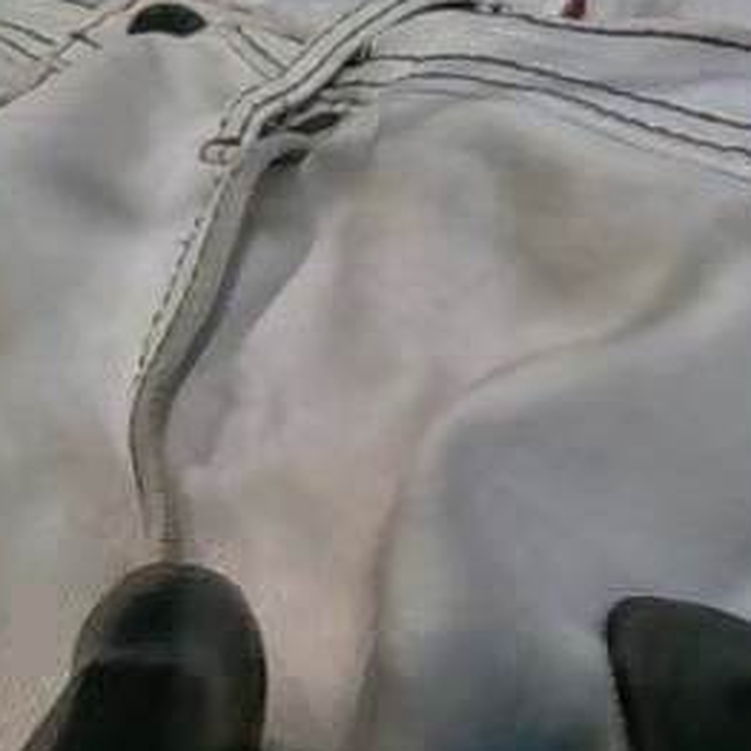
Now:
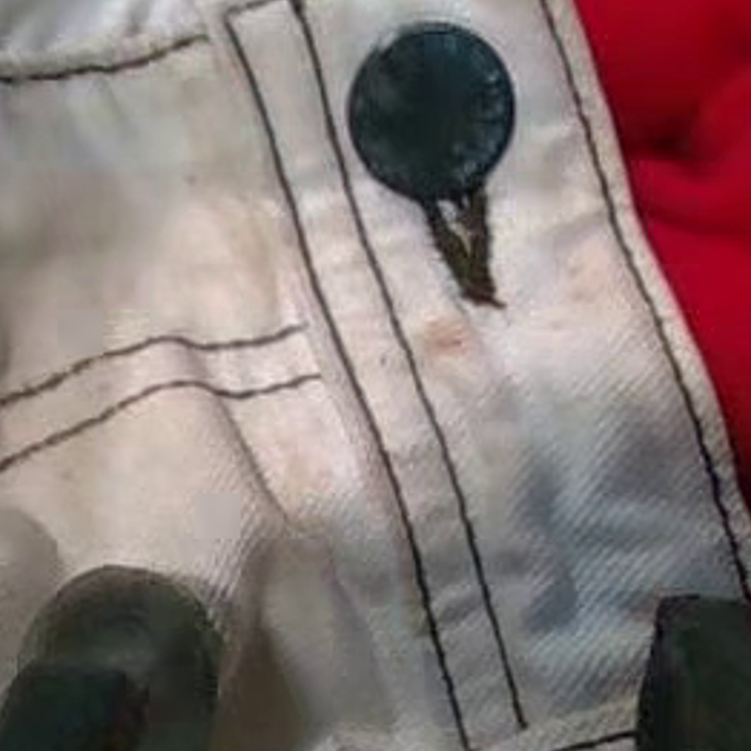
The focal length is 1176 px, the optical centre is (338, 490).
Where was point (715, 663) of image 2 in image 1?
on the gripper
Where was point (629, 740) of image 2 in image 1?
on the gripper
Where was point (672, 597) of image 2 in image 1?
on the gripper
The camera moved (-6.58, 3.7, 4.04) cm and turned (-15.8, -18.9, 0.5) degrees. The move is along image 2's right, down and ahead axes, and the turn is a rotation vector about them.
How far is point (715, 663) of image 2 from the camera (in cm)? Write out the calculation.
Match in image 1: it moves with the camera, so can't triangulate
Estimated depth ≈ 8.6 cm
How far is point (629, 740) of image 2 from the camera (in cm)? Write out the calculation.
Match in image 1: it moves with the camera, so can't triangulate
Estimated depth ≈ 10.3 cm
